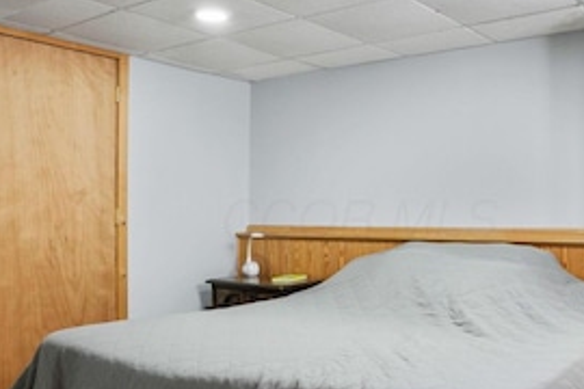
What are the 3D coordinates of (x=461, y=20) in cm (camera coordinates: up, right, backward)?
(89, 88, -324)

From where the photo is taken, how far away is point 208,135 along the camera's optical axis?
4.67 meters

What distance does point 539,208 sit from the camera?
3.45 metres

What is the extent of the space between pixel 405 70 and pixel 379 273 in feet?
4.91

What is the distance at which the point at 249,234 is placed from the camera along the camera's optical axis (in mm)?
4763

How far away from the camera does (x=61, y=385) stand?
247 cm

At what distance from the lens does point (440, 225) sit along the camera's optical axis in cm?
384

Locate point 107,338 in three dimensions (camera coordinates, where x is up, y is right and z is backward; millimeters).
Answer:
(-550, -689, -2493)

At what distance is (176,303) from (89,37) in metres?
1.79

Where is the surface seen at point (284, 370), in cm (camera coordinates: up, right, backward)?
(-54, -2, -192)

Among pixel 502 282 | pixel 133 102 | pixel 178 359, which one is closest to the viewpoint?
pixel 178 359

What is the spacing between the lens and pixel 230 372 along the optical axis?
199cm

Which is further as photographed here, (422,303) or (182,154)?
(182,154)

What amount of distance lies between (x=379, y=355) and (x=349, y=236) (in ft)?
6.90

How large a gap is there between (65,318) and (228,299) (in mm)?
1013

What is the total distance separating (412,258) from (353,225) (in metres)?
1.07

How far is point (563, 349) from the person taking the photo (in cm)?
210

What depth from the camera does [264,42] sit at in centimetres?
377

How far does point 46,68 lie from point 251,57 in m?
1.19

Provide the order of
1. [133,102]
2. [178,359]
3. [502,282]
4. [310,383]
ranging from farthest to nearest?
1. [133,102]
2. [502,282]
3. [178,359]
4. [310,383]

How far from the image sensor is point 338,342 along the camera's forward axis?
2.33 meters

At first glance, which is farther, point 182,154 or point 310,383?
point 182,154

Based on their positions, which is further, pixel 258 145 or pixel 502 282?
pixel 258 145
